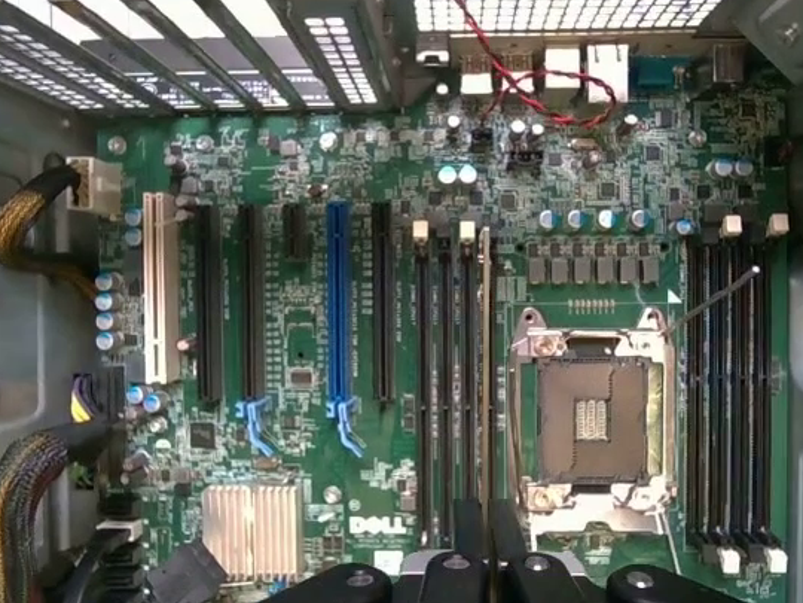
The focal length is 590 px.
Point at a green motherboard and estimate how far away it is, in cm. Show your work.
Pixel: (576, 234)
Opposite edges: (105, 359), (786, 348)
Apparent size = sqrt((786 - 105)^2 + (359 - 348)^2) = 681 px
True size ≈ 31.9 cm
Depth = focal length * true size / apparent size = 590 * 31.9 / 681 = 27.6 cm
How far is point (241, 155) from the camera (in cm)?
27.5
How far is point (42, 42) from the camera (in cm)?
19.2
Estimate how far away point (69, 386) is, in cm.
26.4
